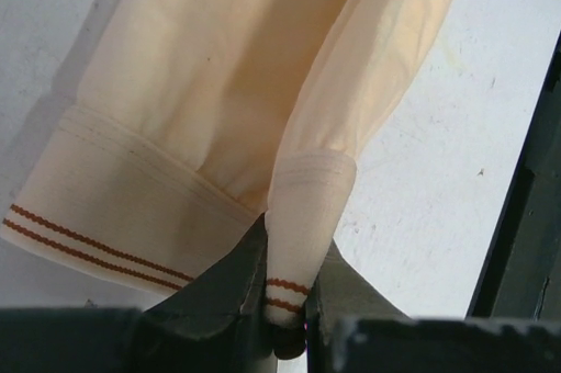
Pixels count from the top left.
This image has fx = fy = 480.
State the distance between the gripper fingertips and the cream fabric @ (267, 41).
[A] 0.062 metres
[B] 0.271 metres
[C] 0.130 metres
A
